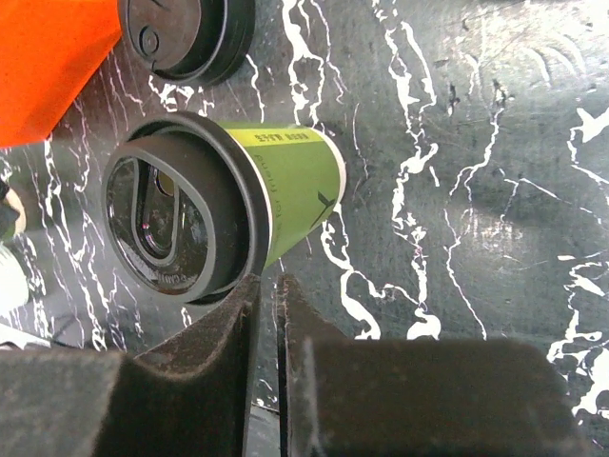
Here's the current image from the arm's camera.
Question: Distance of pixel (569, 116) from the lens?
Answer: 7.4 inches

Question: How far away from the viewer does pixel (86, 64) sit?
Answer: 13.0 inches

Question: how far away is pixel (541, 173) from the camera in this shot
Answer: 7.9 inches

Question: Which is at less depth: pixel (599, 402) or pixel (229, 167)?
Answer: pixel (229, 167)

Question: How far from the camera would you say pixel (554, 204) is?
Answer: 7.9 inches

